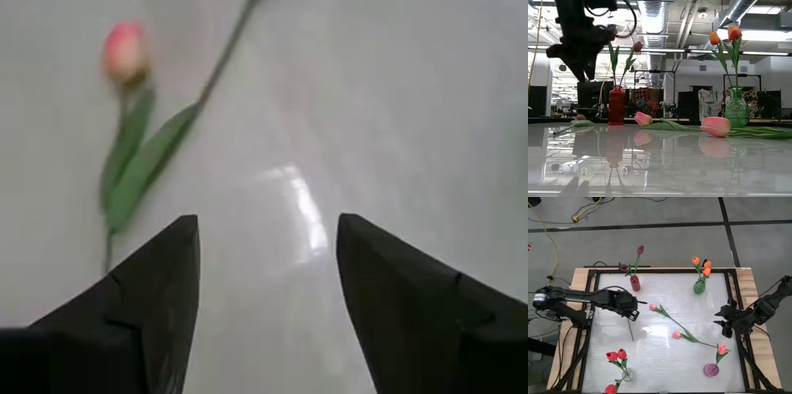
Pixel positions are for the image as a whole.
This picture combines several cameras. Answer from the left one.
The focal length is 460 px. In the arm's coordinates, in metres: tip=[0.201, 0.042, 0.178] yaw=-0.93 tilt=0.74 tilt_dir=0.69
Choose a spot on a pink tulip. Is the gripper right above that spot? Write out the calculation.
Pink tulip: pixel (124, 51)
Where the gripper would land: (255, 301)
Error right in the picture ≈ -0.085 m
Error up in the picture ≈ 0.161 m
Picture right, in the arm's axes = (cos(yaw), sin(yaw)) = (cos(-0.93), sin(-0.93)) = (0.598, -0.802)
Picture up, in the arm's axes = (-sin(yaw), cos(yaw)) = (0.802, 0.598)
Move = error right · picture right + error up · picture up = -0.085 · (0.598, -0.802) + 0.161 · (0.802, 0.598) = (0.078, 0.164) m
New position = tip + move = (0.201, 0.042) + (0.078, 0.164) = (0.279, 0.206) m
Distance to move = √(0.078² + 0.164²) = 0.182 m
Lined up (within 0.02 m)? 0.182 ≥ 0.02, so no
